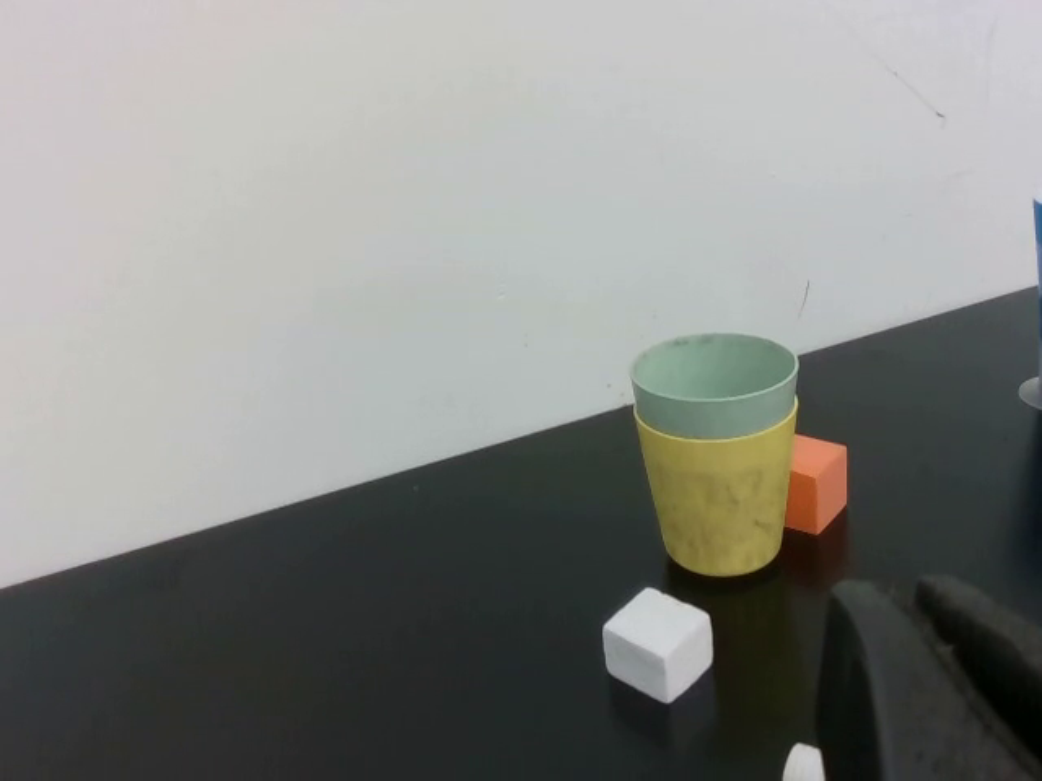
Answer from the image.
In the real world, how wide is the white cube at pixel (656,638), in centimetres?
4.8 centimetres

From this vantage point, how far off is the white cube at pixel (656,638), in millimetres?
425 millimetres

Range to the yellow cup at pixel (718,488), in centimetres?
46.5 centimetres

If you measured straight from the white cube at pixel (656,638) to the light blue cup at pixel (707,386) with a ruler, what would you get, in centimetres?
14.7 centimetres

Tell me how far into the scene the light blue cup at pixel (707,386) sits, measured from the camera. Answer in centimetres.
51.6 centimetres

